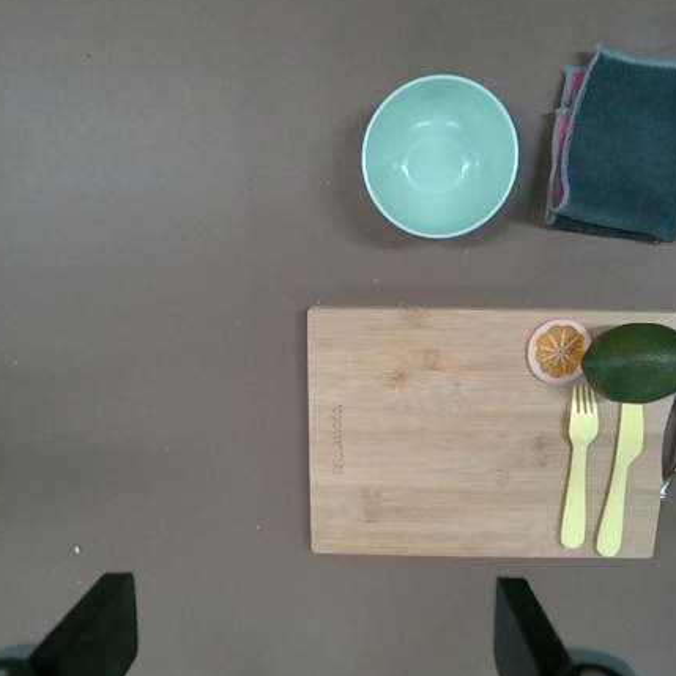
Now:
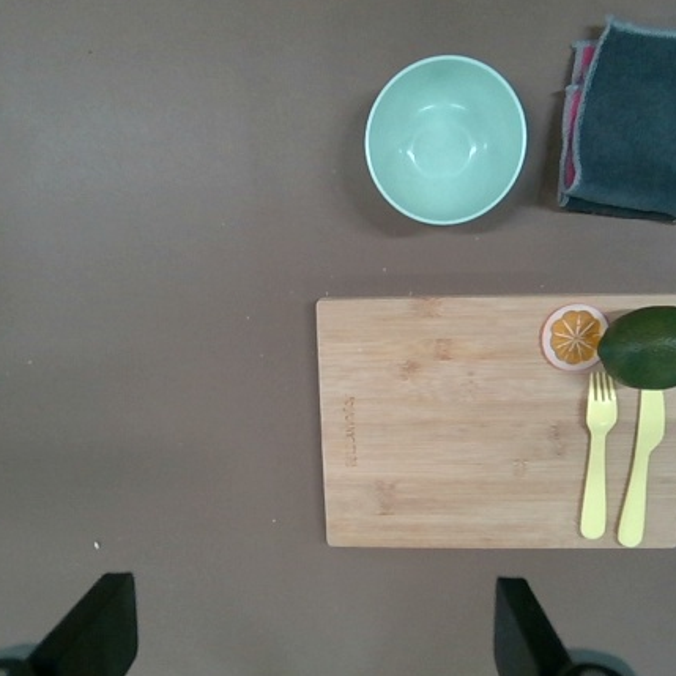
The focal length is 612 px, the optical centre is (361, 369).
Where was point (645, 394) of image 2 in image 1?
[625, 408]
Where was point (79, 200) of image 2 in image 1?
[72, 202]
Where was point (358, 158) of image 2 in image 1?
[353, 170]
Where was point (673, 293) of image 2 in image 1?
[654, 311]
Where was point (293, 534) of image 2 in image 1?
[278, 541]
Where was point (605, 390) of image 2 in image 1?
[587, 402]
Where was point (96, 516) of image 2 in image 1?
[78, 519]
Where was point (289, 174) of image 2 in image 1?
[284, 183]
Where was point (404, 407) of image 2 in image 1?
[391, 416]
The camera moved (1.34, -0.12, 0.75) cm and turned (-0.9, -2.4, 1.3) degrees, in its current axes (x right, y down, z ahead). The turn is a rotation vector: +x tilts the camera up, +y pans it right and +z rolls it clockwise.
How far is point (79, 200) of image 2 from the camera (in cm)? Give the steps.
Same point in image 1: (72, 202)
Lens distortion: small
Corrected for the turn = (72, 202) rotated by (0.9, 2.4, -1.3) degrees = (98, 201)
Parallax in x = 98 - 79 = 19 px
Pixels from centre = 98 - 361 = -263 px
Depth = (focal length · move right - pixels from centre · move ahead) / parallax = (612 · 1.34 - (-263) · 0.75) / 19 = (820.08 - (-197.25)) / 19 = 1017.33 / 19 = 53.5 cm
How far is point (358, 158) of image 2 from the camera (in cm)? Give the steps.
Same point in image 1: (353, 170)
Lens distortion: small
Corrected for the turn = (353, 170) rotated by (0.9, 2.4, -1.3) degrees = (374, 159)
Parallax in x = 374 - 358 = 16 px
Pixels from centre = 374 - 361 = 13 px
Depth = (focal length · move right - pixels from centre · move ahead) / parallax = (612 · 1.34 - 13 · 0.75) / 16 = (820.08 - 9.75) / 16 = 810.33 / 16 = 50.6 cm
